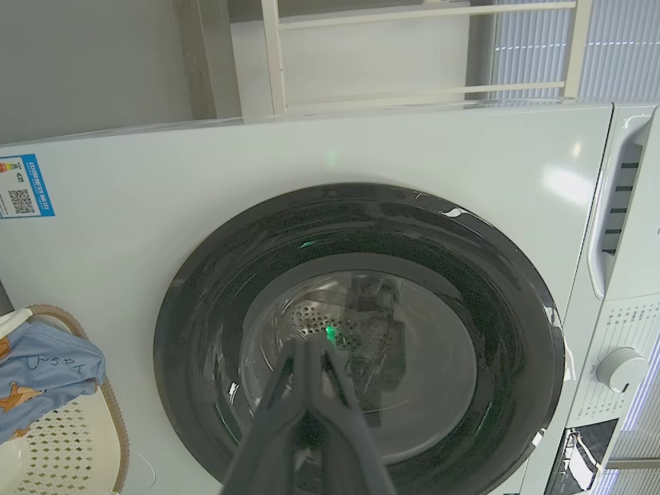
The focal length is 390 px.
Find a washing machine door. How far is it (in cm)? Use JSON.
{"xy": [511, 337], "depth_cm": 41.3}
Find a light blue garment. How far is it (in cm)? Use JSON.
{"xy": [6, 393], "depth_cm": 35.2}
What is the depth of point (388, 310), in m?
0.47
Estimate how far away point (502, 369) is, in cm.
43.9
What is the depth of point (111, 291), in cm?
45.0
